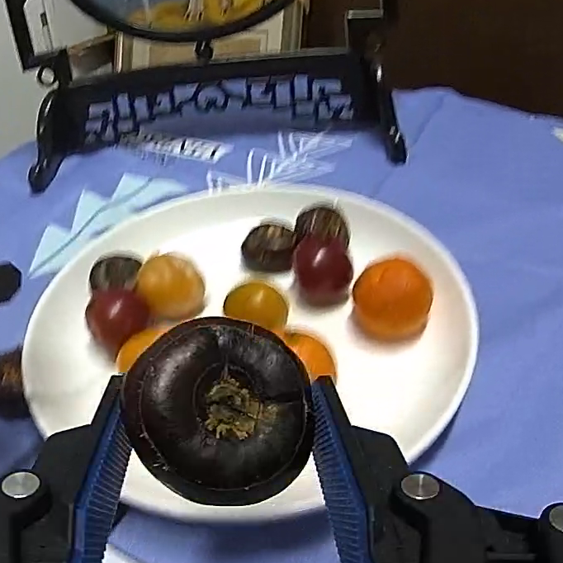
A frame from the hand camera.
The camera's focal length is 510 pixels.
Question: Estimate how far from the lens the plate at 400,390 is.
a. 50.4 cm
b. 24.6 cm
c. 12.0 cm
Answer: b. 24.6 cm

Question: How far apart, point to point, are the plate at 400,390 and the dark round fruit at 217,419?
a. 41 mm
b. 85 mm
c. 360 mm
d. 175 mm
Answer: d. 175 mm

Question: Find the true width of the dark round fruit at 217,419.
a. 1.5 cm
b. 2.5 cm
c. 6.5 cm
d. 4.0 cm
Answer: d. 4.0 cm

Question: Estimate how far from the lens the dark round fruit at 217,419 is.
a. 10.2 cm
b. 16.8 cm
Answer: a. 10.2 cm

